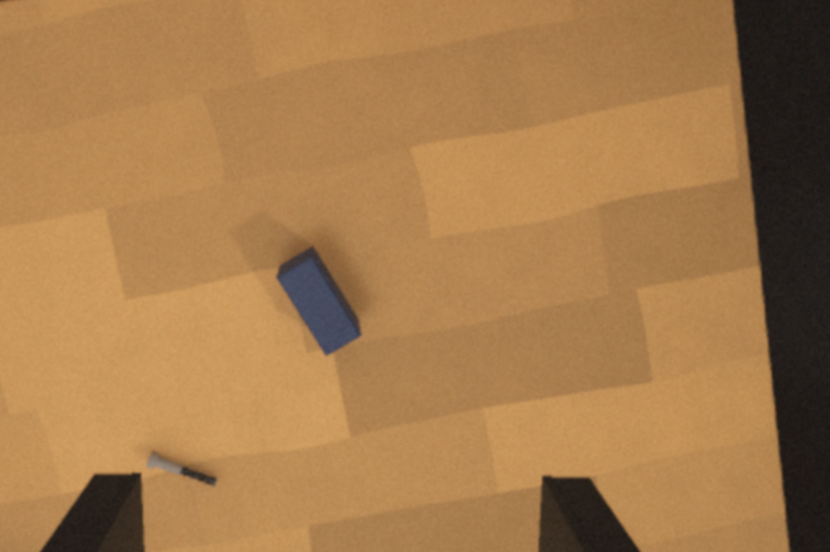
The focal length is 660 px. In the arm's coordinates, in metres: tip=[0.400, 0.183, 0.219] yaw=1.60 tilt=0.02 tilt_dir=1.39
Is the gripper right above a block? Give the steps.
Block: pixel (320, 301)
Where the gripper would land: (332, 262)
Error right in the image ~ -0.006 m
Error up in the image ~ -0.014 m
Image right, in the arm's axes = (cos(yaw), sin(yaw)) = (cos(1.60), sin(1.60)) = (-0.029, 1.000)
Image up, in the arm's axes = (-sin(yaw), cos(yaw)) = (-1.000, -0.029)
Move = error right * image right + error up * image up = -0.006 * (-0.029, 1.000) + (-0.014) * (-1.000, -0.029) = (0.014, -0.006) m
Goal = tip + move = (0.400, 0.183) + (0.014, -0.006) = (0.414, 0.177) m
Length of the move = sqrt(0.014**2 + (-0.006)**2) = 0.015 m
Lined up (within 0.02 m)? 0.015 < 0.02, so yes
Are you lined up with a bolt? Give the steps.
Bolt: pixel (178, 470)
Where the gripper would land: (332, 262)
Error right in the image ~ -0.090 m
Error up in the image ~ -0.121 m
Image right, in the arm's axes = (cos(yaw), sin(yaw)) = (cos(1.60), sin(1.60)) = (-0.029, 1.000)
Image up, in the arm's axes = (-sin(yaw), cos(yaw)) = (-1.000, -0.029)
Move = error right * image right + error up * image up = -0.090 * (-0.029, 1.000) + (-0.121) * (-1.000, -0.029) = (0.124, -0.086) m
Goal = tip + move = (0.400, 0.183) + (0.124, -0.086) = (0.524, 0.097) m
Length of the move = sqrt(0.124**2 + (-0.086)**2) = 0.151 m
Lined up (within 0.02 m)? 0.151 >= 0.02, so no
